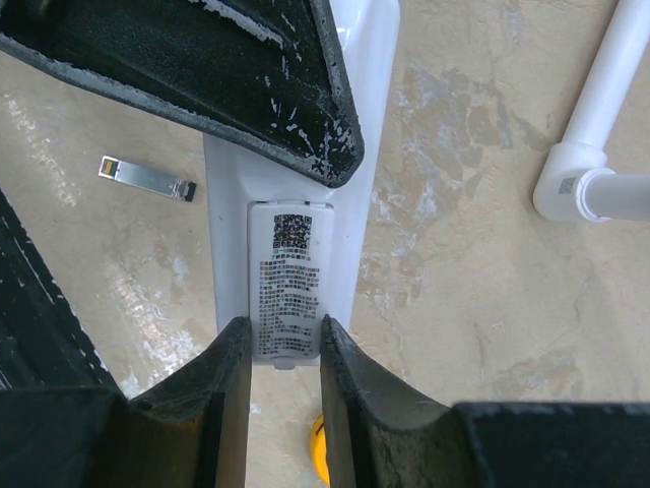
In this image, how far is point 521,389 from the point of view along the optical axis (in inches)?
13.16

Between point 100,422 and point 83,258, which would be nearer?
point 100,422

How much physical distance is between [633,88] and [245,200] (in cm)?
33.2

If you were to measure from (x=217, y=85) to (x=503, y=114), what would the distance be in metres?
0.266

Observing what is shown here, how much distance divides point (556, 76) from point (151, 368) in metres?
0.338

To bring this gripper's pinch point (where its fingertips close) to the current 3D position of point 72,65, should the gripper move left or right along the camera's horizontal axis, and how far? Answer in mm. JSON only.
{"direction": "left", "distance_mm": 35}

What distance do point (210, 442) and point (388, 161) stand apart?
257 mm

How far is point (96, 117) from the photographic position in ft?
0.853

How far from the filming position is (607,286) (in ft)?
1.115

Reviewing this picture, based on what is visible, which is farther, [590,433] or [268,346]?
[268,346]

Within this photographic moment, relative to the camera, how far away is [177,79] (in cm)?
9.2

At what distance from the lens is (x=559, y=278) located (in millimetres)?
331

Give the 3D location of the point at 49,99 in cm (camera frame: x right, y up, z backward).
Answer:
(-16.6, 8.7, -25.3)

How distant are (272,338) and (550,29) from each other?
0.977ft

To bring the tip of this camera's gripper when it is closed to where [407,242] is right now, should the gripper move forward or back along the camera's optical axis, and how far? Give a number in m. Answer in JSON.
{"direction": "forward", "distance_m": 0.159}

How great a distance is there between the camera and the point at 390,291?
0.307 meters

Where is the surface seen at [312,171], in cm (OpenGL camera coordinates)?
(-0.3, 1.8, -10.8)

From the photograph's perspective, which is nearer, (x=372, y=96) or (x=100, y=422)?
(x=100, y=422)

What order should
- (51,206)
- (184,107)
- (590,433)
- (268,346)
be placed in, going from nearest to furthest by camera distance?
1. (590,433)
2. (184,107)
3. (268,346)
4. (51,206)

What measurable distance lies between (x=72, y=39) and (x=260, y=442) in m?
0.281

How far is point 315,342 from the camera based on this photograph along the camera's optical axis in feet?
0.477

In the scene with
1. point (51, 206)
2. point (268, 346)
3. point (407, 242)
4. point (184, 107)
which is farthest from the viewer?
point (407, 242)

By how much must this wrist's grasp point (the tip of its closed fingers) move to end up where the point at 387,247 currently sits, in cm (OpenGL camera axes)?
(5.4, 2.6, -15.6)

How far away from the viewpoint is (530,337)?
1.088 feet

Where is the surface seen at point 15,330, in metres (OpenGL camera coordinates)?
(-0.196, -0.055, -0.263)

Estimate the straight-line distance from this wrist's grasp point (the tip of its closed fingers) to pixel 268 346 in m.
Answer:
0.009

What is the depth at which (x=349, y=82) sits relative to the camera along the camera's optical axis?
10.6cm
